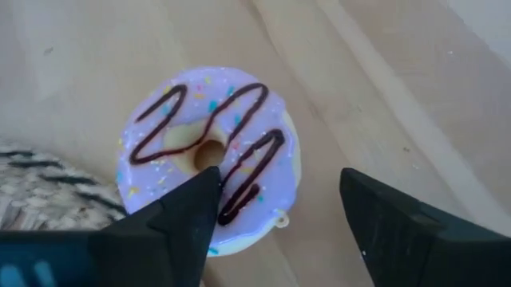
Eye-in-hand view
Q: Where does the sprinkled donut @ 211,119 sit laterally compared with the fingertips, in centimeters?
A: 2.8 cm to the left
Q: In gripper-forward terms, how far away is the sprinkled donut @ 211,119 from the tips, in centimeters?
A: Approximately 0.5 cm
